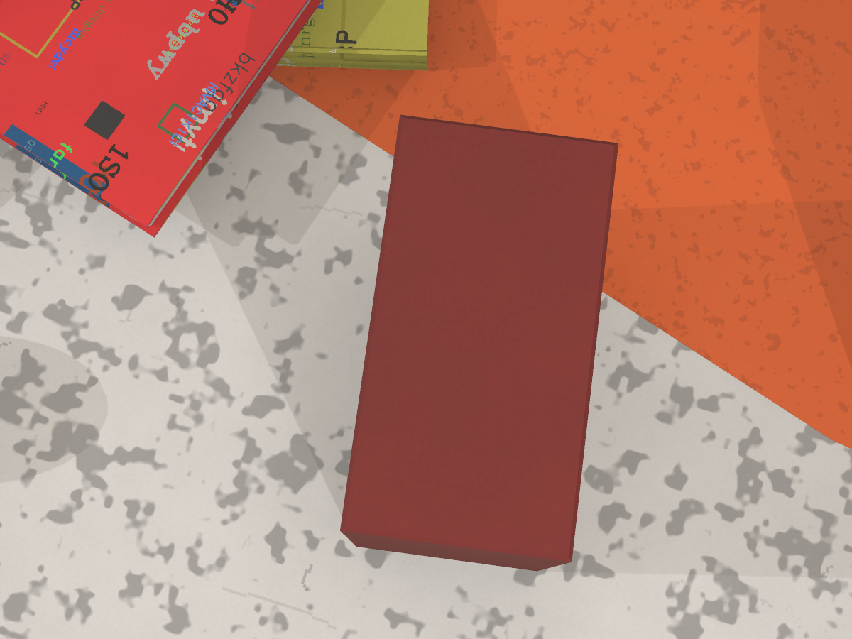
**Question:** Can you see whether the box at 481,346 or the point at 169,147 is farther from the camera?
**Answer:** point at 169,147

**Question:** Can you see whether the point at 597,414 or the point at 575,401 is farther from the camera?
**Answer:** point at 597,414

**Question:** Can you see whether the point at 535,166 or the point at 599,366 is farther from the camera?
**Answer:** point at 599,366

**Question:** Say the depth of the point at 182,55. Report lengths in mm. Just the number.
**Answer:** 324

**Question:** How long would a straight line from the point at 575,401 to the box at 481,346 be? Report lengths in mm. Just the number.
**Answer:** 20

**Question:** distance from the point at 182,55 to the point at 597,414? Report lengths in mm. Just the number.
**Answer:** 126

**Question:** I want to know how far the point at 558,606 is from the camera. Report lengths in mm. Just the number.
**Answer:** 321

